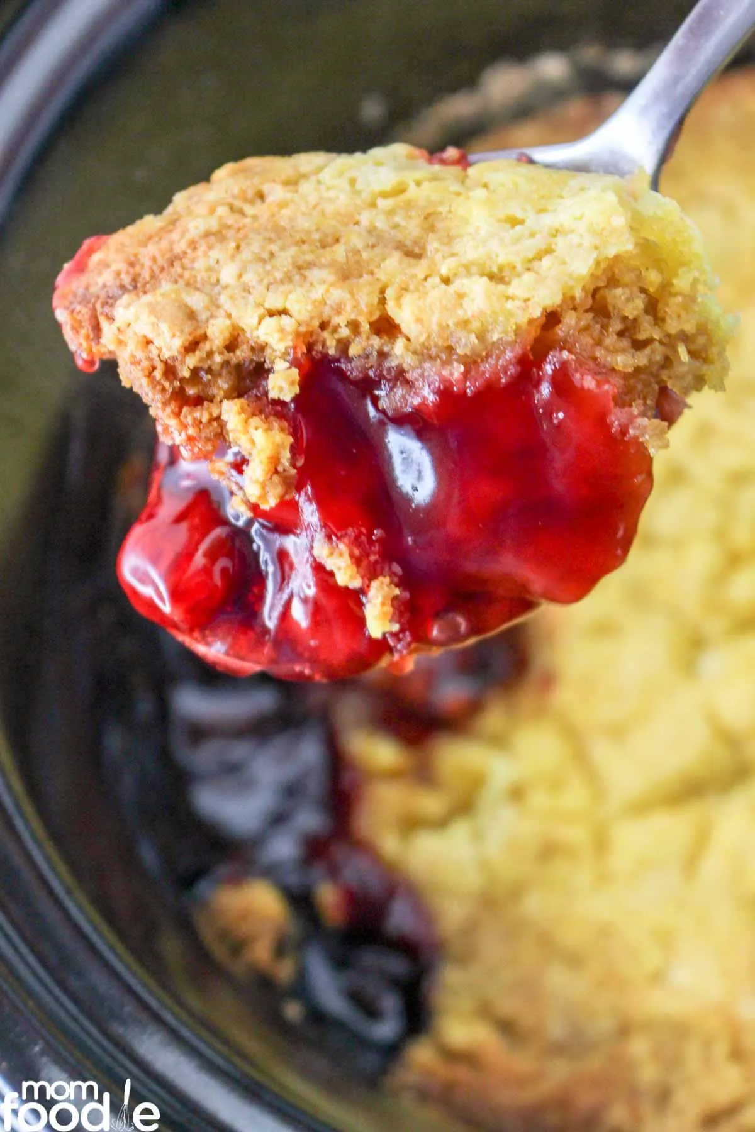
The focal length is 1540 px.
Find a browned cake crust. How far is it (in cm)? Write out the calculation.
Location: (386, 290)
Edge pixels: (56, 308), (703, 267)
Size in pixels = sqrt((703 - 56)^2 + (308 - 267)^2) = 648 px
Actual size ≈ 8.5 cm
Distance = focal length * actual size / size in pixels = 1540 * 8.5 / 648 = 20.2 cm
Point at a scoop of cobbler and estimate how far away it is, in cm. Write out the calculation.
Location: (389, 394)
Edge pixels: (158, 462), (711, 304)
Size in pixels = sqrt((711 - 158)^2 + (462 - 304)^2) = 575 px
Actual size ≈ 7.6 cm
Distance = focal length * actual size / size in pixels = 1540 * 7.6 / 575 = 20.4 cm
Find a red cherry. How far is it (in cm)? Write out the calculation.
Location: (184, 564)
Edge pixels: (138, 609), (225, 521)
Size in pixels = sqrt((225 - 138)^2 + (609 - 521)^2) = 124 px
Actual size ≈ 1.8 cm
Distance = focal length * actual size / size in pixels = 1540 * 1.8 / 124 = 22.4 cm
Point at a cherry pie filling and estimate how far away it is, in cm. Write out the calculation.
Location: (394, 515)
Edge pixels: (127, 592), (643, 447)
Size in pixels = sqrt((643 - 127)^2 + (592 - 447)^2) = 536 px
Actual size ≈ 7.2 cm
Distance = focal length * actual size / size in pixels = 1540 * 7.2 / 536 = 20.7 cm
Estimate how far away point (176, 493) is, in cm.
22.4
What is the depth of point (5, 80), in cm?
27.5
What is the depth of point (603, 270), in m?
0.20
